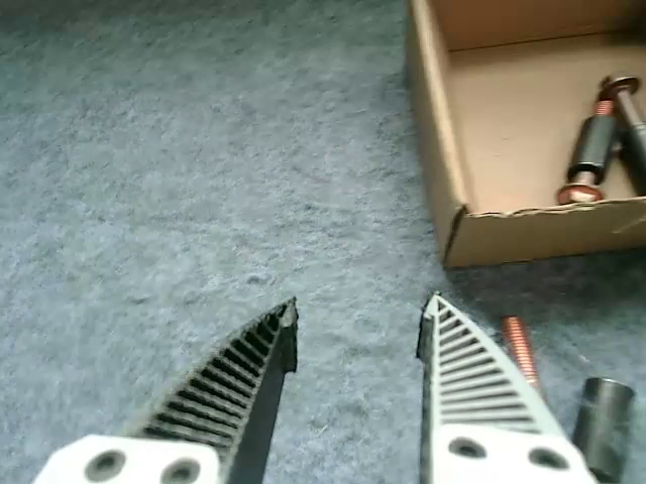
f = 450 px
From the lens, the box wall located at <443, 160> is about 19.0 centimetres away.
Measured from the camera, pixel <472, 214> is 17.5 centimetres away.
From where the picture was taken, pixel <501, 400> is about 8.8 centimetres away.
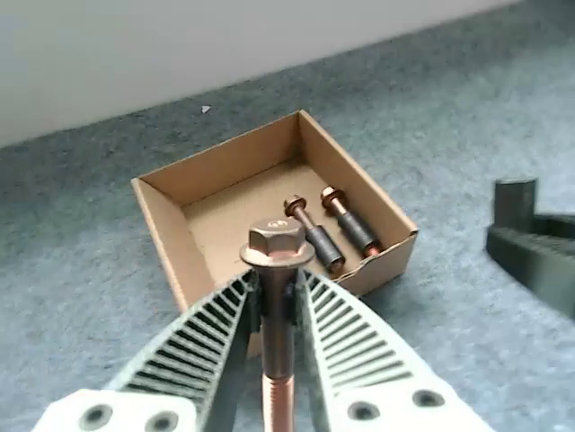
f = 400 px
From the lens, pixel <395, 387> is about 7.8 centimetres away.
Measured from the camera, the copper hex-head bolt located at <276, 247> is 11.3 centimetres away.
From where the picture was taken, pixel <85, 157> is about 40.8 centimetres away.
